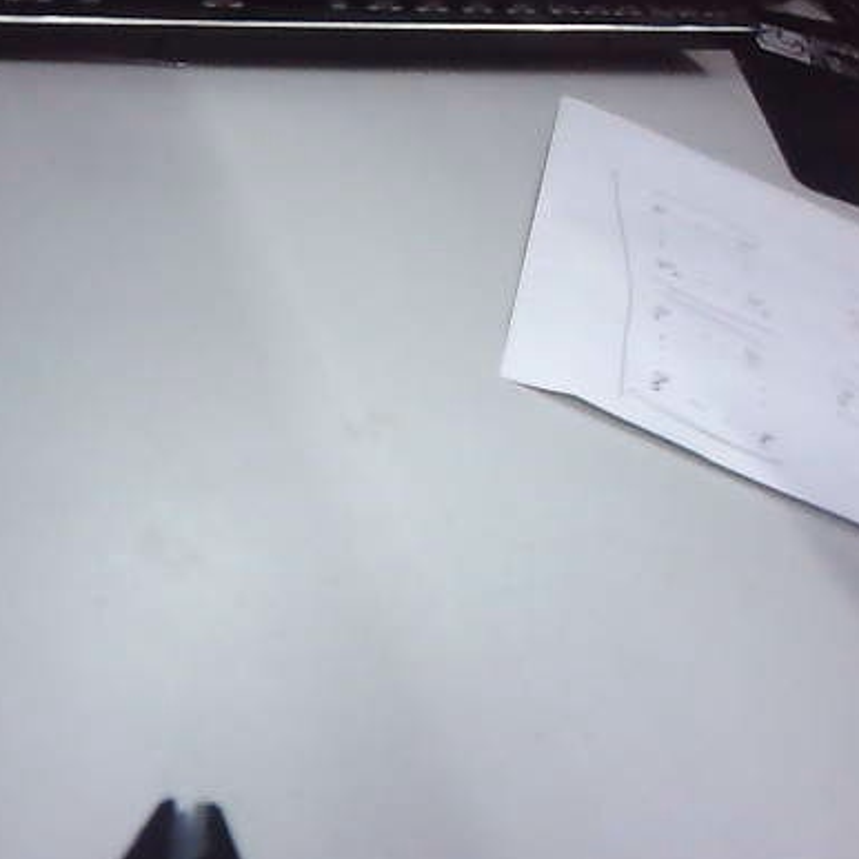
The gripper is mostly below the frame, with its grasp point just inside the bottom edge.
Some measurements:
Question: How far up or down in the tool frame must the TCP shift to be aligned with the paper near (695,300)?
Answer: Move the gripper 6.0 centimeters down.

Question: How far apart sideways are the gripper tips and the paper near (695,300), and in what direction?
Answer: From here, 15.2 centimeters right.

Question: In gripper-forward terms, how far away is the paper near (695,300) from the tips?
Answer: I'd say 27.3 centimeters.

